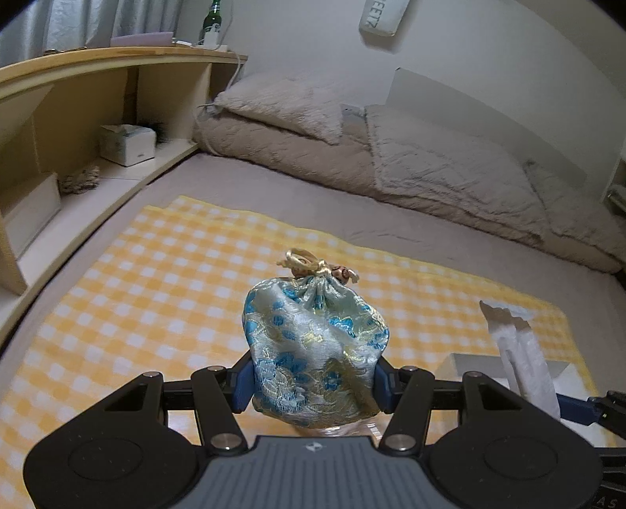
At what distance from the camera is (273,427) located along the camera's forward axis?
10.21 inches

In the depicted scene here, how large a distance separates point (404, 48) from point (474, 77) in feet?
1.016

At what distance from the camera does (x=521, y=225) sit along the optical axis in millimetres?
843

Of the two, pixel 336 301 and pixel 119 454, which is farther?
pixel 336 301

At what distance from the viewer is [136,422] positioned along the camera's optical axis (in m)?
0.057

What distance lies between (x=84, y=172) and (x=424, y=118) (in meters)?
1.143

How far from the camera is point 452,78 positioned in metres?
0.935

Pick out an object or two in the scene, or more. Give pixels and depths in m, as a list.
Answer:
- yellow checked cloth (156, 299): 0.348 m
- blue-and-gold brocade drawstring pouch (314, 350): 0.116 m

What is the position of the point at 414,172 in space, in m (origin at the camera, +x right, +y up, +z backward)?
(0.294, 0.246, -0.808)

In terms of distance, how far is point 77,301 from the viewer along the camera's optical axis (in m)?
0.293

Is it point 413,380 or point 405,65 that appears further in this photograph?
point 405,65

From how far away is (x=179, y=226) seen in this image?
1.580 feet

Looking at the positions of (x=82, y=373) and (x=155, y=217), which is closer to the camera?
(x=82, y=373)

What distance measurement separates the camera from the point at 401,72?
37.57 inches

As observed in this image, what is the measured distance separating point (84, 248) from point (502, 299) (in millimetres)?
822

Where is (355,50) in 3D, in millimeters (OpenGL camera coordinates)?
(157, 786, -920)

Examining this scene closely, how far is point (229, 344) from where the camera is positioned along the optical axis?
13.02 inches

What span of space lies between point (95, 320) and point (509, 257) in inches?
38.86
